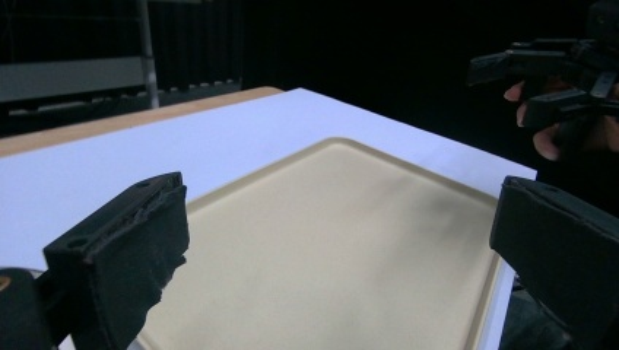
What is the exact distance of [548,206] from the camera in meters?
0.07

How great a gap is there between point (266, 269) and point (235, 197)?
10.7cm

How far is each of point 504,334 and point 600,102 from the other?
0.23 metres

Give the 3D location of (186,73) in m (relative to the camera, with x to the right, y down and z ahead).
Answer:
(-0.914, -0.755, 2.335)

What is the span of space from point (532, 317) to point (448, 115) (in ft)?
2.56

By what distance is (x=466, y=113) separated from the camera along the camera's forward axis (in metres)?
0.96

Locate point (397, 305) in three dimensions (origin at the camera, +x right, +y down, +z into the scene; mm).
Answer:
(70, 104, 253)

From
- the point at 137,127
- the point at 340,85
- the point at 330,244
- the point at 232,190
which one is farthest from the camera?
the point at 340,85

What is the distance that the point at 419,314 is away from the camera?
0.815ft

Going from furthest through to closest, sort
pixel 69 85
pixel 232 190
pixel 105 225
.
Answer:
1. pixel 69 85
2. pixel 232 190
3. pixel 105 225

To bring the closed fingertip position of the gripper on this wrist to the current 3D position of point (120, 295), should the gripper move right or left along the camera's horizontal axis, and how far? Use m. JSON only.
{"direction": "left", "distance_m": 0.047}

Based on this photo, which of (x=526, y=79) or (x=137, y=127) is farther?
(x=137, y=127)

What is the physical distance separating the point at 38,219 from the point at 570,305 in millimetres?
367

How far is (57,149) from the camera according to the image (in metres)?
0.38

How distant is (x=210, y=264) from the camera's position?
262 millimetres

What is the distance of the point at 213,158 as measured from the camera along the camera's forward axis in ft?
1.37

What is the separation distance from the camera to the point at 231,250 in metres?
0.28

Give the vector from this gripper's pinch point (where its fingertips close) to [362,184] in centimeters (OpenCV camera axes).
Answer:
(5.8, 0.4, 29.4)

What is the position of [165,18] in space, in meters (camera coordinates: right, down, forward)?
(-0.946, -1.035, 2.068)

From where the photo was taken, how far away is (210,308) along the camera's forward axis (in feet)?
0.74

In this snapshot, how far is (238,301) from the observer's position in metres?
0.24

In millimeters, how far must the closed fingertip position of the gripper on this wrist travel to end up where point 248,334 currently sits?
151

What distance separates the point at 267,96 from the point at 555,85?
0.50 meters

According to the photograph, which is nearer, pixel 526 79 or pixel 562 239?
pixel 562 239

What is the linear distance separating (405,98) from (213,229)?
96.1 cm

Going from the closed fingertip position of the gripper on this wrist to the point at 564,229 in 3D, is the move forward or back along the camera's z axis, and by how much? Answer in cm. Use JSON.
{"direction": "back", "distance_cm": 4.6}
